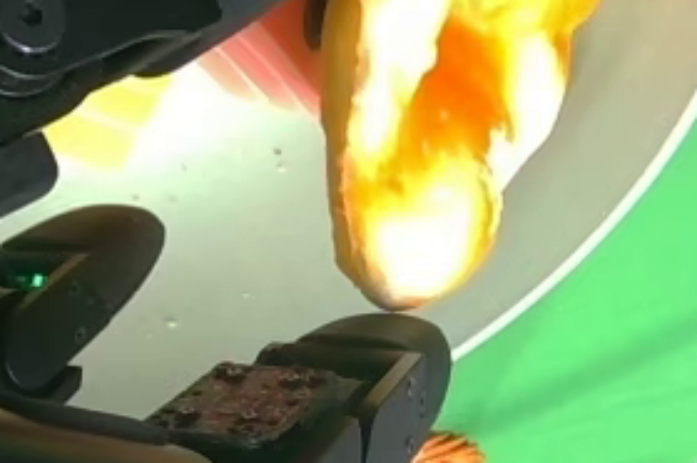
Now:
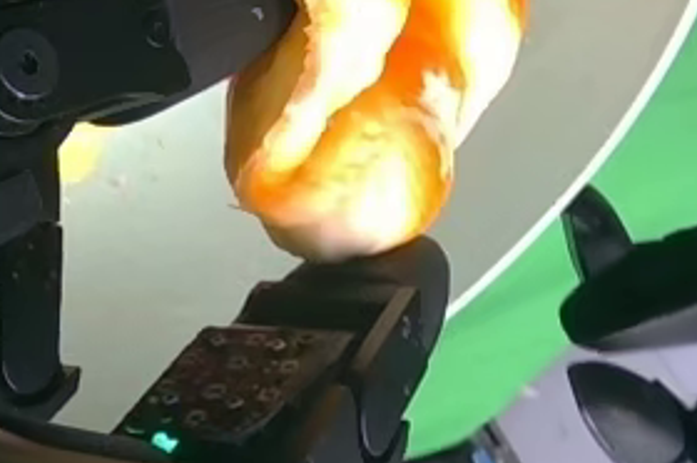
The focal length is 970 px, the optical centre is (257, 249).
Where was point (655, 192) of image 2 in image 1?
out of view
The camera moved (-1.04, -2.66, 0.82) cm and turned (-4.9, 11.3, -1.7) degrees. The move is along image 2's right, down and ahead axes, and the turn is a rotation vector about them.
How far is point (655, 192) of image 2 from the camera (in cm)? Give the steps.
Match in image 1: out of view, so can't triangulate
Estimated depth ≈ 49.9 cm
